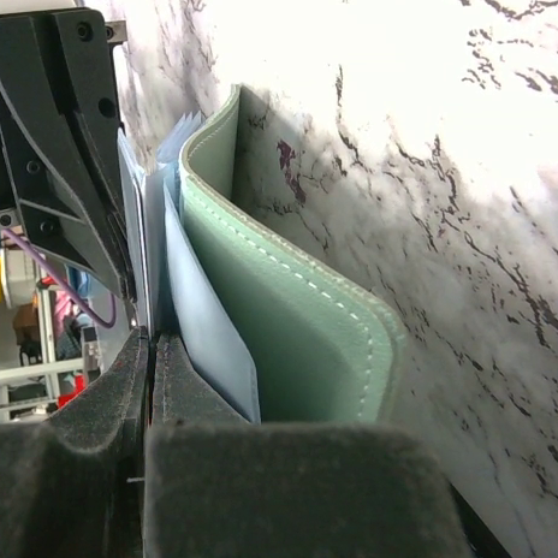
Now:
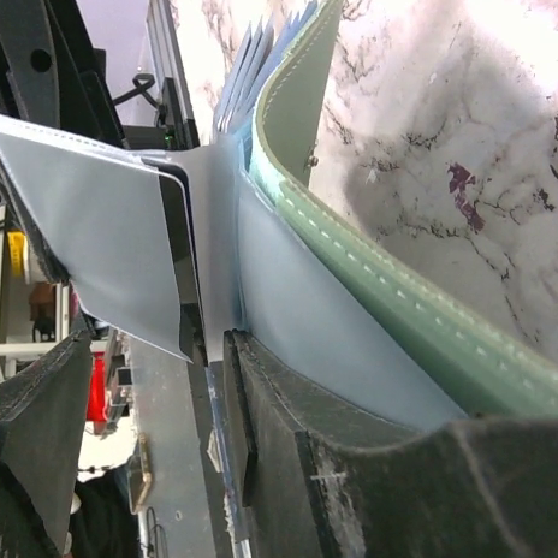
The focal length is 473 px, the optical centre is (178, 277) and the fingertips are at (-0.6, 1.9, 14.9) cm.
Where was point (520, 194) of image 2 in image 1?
[324, 162]
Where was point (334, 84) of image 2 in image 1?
[196, 76]
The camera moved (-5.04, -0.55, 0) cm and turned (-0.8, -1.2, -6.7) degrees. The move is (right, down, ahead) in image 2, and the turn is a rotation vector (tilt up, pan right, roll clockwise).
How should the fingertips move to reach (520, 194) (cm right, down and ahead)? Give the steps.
Match in image 1: (324, 162)
Lens distortion: small
Without the rotation = (324, 162) rotated by (0.8, 1.2, 6.7) degrees = (348, 173)
Shift in x = 348 - 520 = -172 px
Pixels from centre = 348 - 178 = 170 px
Depth = (focal length * move right - pixels from centre * move ahead) / shift = (473 * (-5.04) - 170 * 0) / (-172) = (-2383.92 - 0) / (-172) = -2383.92 / (-172) = 13.9 cm
Right of the camera = (x - centre x) * depth / focal length = (520 - 178) * 13.9 / 473 = 10.1 cm
Down from the camera = (y - centre y) * depth / focal length = (194 - 277) * 13.9 / 473 = -2.4 cm
From the fingertips = (right, down, depth) - fingertips = (10.1, -2.4, 13.9) - (-0.6, 1.9, 14.9) = (10.7, -4.3, -1.0) cm
Between the fingers? no
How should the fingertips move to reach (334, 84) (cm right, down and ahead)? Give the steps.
Match in image 1: (196, 76)
Lens distortion: small
Without the rotation = (196, 76) rotated by (0.8, 1.2, 6.7) degrees = (230, 72)
Shift in x = 230 - 334 = -104 px
Pixels from centre = 230 - 178 = 52 px
Depth = (focal length * move right - pixels from centre * move ahead) / shift = (473 * (-5.04) - 52 * 0) / (-104) = (-2383.92 - 0) / (-104) = -2383.92 / (-104) = 22.9 cm
Right of the camera ~ 7.7 cm
Down from the camera ~ -9.4 cm
From the fingertips = (right, down, depth) - fingertips = (7.7, -9.4, 22.9) - (-0.6, 1.9, 14.9) = (8.3, -11.3, 8.0) cm
Between the fingers? no
